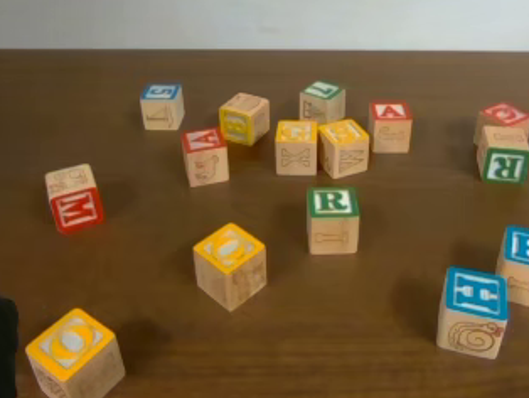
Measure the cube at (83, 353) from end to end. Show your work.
True size ~ 3.9 cm
Edge pixels: (45, 392), (108, 329)
Size in the image = sqrt((108 - 45)**2 + (392 - 329)**2) = 89 px
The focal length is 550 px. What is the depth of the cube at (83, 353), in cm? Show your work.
Distance = focal length * true size / size in the image = 550 * 3.9 / 89 = 24.1 cm
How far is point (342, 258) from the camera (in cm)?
34.2
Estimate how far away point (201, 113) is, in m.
0.504
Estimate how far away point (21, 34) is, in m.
0.637
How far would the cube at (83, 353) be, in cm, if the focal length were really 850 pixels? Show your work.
Distance = focal length * true size / size in the image = 850 * 3.9 / 89 = 37.2 cm
